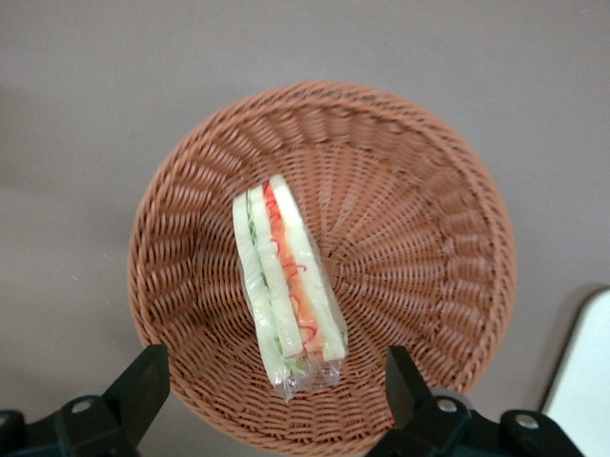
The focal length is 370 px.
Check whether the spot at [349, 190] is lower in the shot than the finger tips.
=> no
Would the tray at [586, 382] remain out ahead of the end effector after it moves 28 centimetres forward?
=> no
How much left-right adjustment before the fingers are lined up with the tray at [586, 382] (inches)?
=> right: 10.9 inches
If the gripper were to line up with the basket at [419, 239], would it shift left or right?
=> right
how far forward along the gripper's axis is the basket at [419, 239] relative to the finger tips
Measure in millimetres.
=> 158 millimetres
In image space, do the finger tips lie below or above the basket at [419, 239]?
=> below
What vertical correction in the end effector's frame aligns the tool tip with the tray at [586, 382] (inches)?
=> down: 4.6 inches
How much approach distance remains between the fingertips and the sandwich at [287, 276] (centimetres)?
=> 7.4 centimetres
